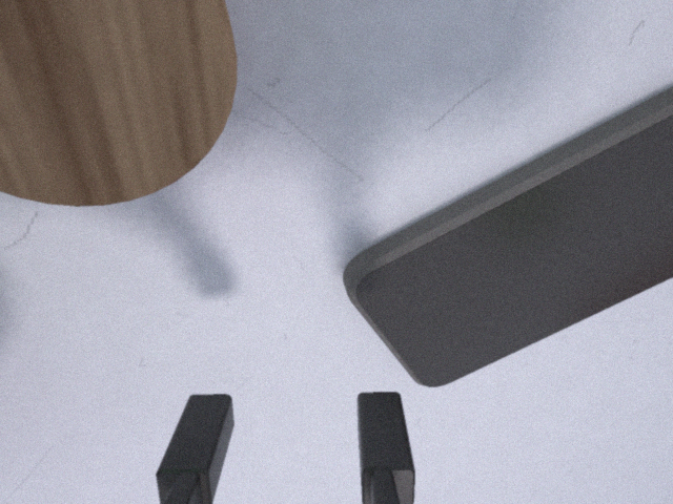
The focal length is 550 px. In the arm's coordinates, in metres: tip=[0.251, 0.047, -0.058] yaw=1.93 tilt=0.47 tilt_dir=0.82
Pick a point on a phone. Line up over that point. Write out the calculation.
Phone: at (526, 251)
Going straight down, the gripper lands at: (269, 280)
Error right in the image ~ 0.071 m
Error up in the image ~ 0.002 m
Image right, in the arm's axes = (cos(yaw), sin(yaw)) = (cos(1.93), sin(1.93)) = (-0.352, 0.936)
Image up, in the arm's axes = (-sin(yaw), cos(yaw)) = (-0.936, -0.352)
Move = error right * image right + error up * image up = 0.071 * (-0.352, 0.936) + 0.002 * (-0.936, -0.352) = (-0.027, 0.066) m
Target = tip + move = (0.251, 0.047) + (-0.027, 0.066) = (0.224, 0.113) m
Distance to move = sqrt((-0.027)**2 + 0.066**2) = 0.071 m
Lined up before the move (within 0.02 m)? 0.071 >= 0.02, so no
